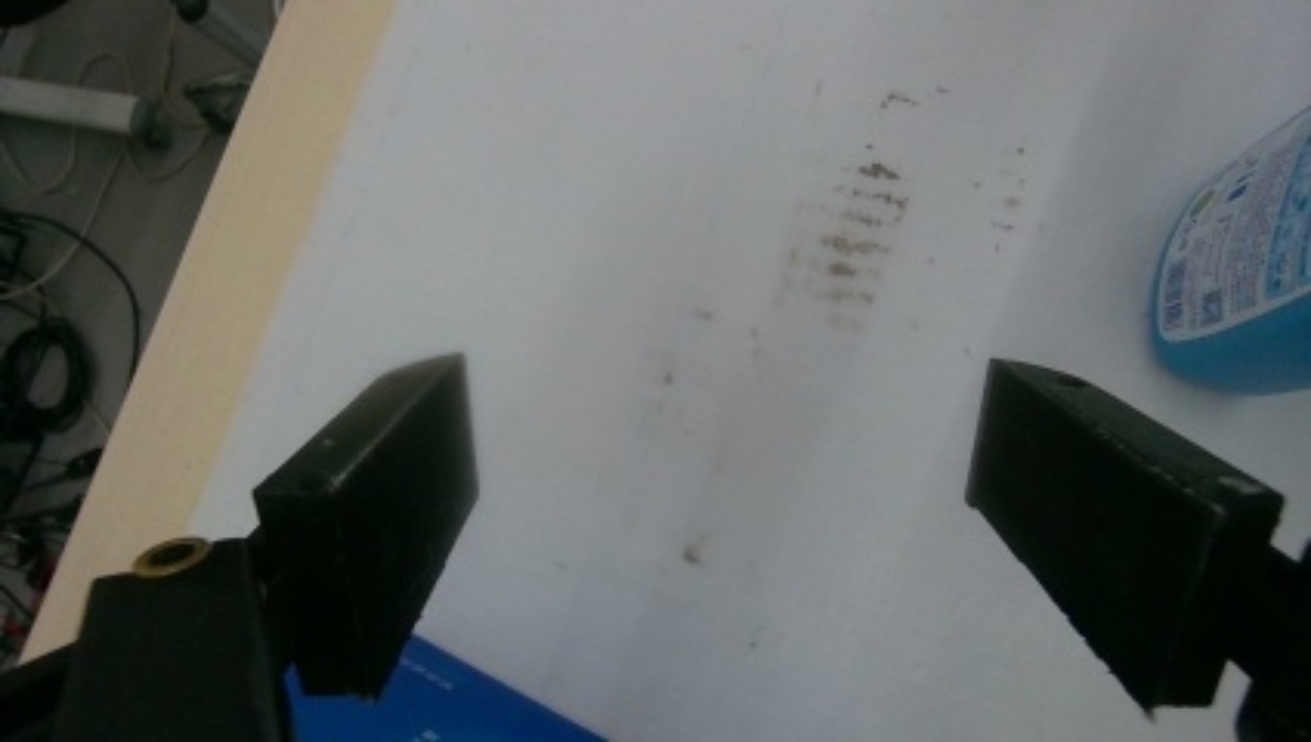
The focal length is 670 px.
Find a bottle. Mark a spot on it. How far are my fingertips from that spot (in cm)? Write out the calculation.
Where the fingertips would meet: pixel (713, 416), depth ~ 11.4 cm
Bottle: pixel (1238, 261), depth ~ 20.2 cm
Forward = object depth - fingertip depth = 20.2 - 11.4 = 8.8 cm
Right of the fingertips ~ 16.7 cm
Down from the fingertips ~ -4.1 cm
Distance = sqrt(forward**2 + right**2 + down**2) = sqrt(8.8**2 + 16.7**2 + (-4.1)**2) = 19.3 cm
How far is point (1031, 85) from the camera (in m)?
0.274
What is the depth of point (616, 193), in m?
0.310
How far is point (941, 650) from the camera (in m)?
0.255
